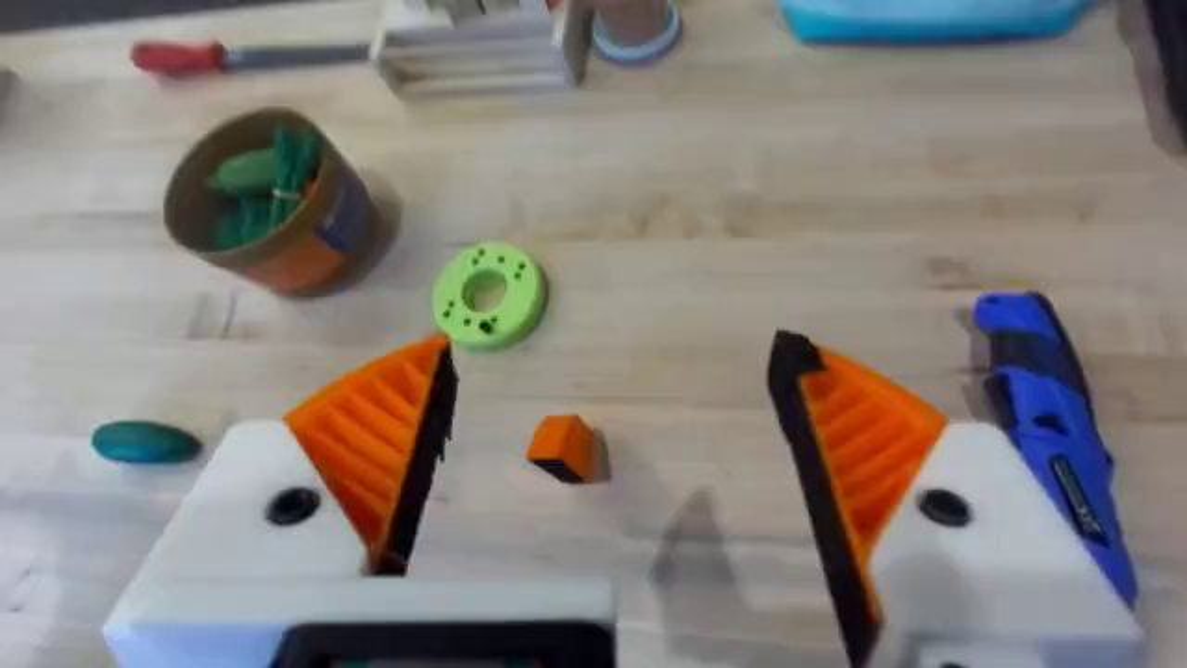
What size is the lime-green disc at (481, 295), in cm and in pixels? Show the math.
True span ≈ 9.1 cm
Edges: (433, 295), (546, 295)
Span in the image = 546 - 433 = 113 px
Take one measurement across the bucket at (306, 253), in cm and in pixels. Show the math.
True span ≈ 12.4 cm
Edges: (241, 273), (315, 126)
Span in the image = √((315 - 241)² + (273 - 126)²) = 165 px
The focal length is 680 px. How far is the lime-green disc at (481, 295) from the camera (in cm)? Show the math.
Depth = focal length · true span / span in the image = 680 · 9.1 / 113 = 54.8 cm
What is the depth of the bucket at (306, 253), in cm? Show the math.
Depth = focal length · true span / span in the image = 680 · 12.4 / 165 = 51.1 cm
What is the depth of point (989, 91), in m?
0.522
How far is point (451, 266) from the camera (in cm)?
54.1
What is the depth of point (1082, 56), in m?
0.516
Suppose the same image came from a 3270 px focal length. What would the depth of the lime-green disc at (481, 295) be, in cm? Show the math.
Depth = focal length · true span / span in the image = 3270 · 9.1 / 113 = 263.3 cm
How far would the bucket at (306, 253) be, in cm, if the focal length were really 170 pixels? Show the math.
Depth = focal length · true span / span in the image = 170 · 12.4 / 165 = 12.8 cm
